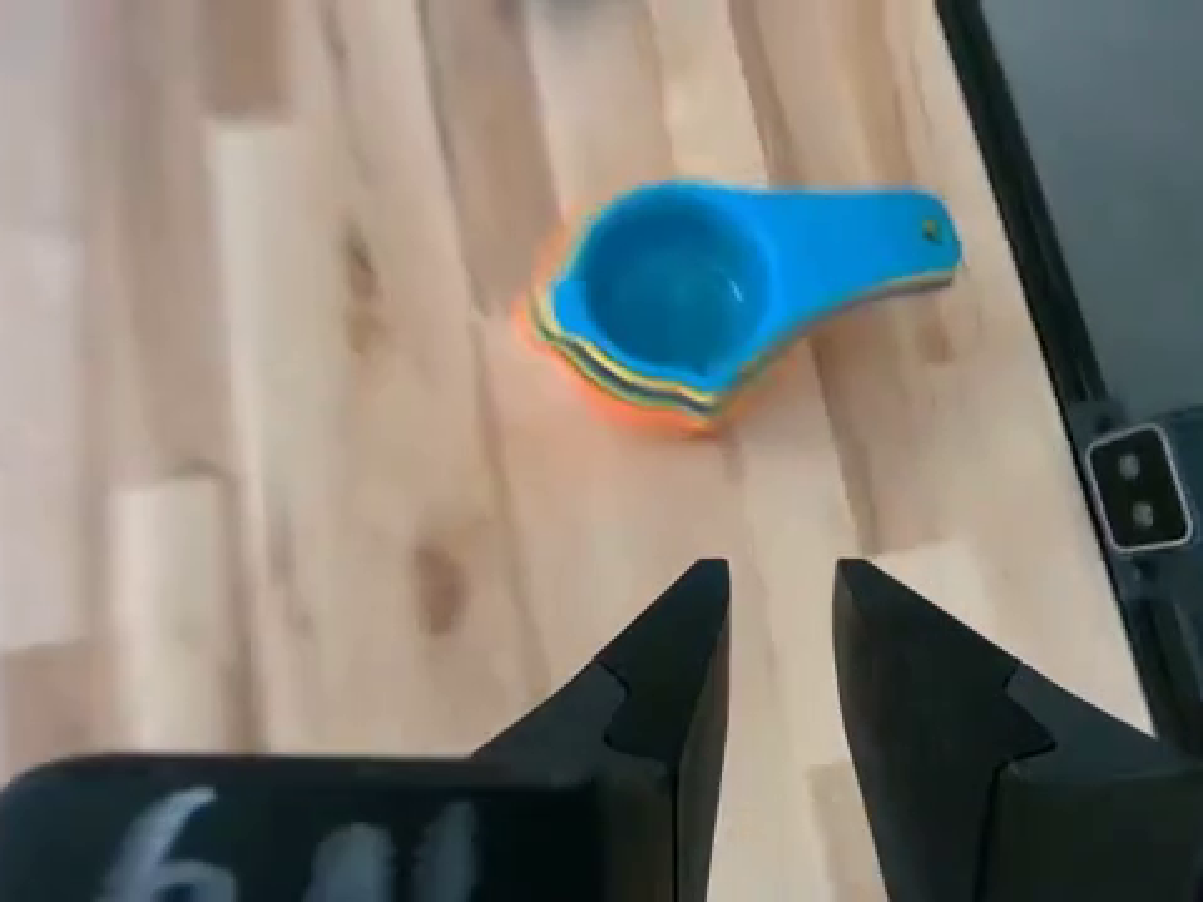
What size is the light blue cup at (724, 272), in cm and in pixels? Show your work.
Physical span: about 11.0 cm
Opposite edges: (570, 361), (866, 191)
Span in the image = sqrt((866 - 570)^2 + (361 - 191)^2) = 341 px
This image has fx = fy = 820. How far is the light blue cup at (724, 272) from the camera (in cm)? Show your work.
Distance from the camera = focal length * physical span / span in the image = 820 * 11.0 / 341 = 26.5 cm
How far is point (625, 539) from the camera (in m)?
0.30
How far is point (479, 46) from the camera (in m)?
0.34
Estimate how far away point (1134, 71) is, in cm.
131.8
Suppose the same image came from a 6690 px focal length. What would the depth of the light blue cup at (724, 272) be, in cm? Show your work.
Distance from the camera = focal length * physical span / span in the image = 6690 * 11.0 / 341 = 215.8 cm
